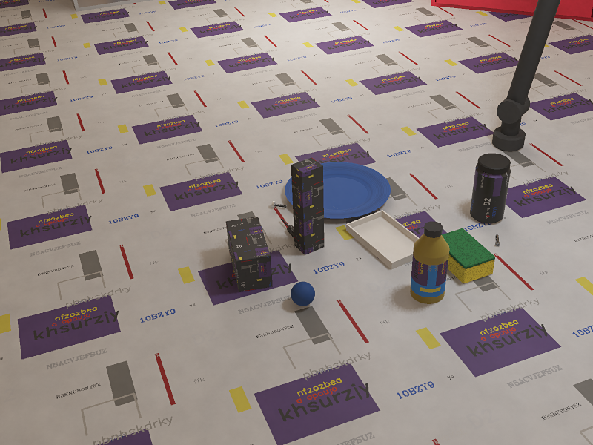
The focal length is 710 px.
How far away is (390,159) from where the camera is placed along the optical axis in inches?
65.18

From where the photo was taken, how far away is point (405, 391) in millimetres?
1079

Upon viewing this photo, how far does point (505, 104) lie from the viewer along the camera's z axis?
1614 millimetres

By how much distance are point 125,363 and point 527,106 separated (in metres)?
1.066

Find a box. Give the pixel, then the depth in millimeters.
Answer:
(249, 254), 1257 millimeters

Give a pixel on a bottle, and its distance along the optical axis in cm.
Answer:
(429, 265), 119.2 cm

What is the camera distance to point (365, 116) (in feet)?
6.043

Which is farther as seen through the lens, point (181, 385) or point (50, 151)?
point (50, 151)

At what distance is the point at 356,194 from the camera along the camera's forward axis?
5.020 ft

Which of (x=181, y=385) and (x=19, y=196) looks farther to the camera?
(x=19, y=196)

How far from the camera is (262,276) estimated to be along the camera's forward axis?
50.16 inches

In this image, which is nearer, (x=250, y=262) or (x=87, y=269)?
(x=250, y=262)

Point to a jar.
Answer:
(490, 188)

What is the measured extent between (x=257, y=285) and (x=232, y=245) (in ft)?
0.285

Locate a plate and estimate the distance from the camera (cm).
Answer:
(350, 190), 154.6 cm

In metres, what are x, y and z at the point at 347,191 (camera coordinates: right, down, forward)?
(0.111, -0.067, 1.541)

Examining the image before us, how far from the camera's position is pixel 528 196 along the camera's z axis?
150.7 cm

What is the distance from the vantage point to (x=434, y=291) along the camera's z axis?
1224mm

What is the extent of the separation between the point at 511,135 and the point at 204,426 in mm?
1020

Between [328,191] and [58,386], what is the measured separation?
69.9cm

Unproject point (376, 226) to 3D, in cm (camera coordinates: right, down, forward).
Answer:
(16.1, 0.8, 143.2)
